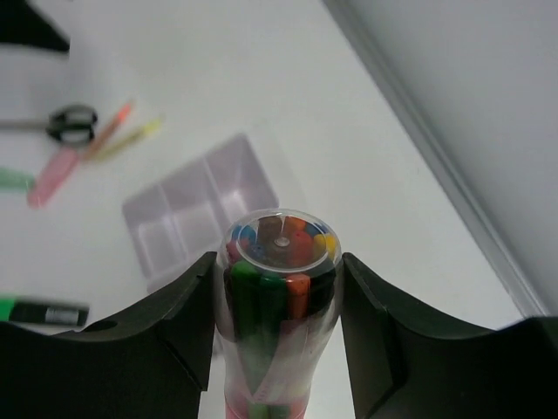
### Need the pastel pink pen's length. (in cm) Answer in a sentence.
At its longest, the pastel pink pen measures roughly 9.1cm.

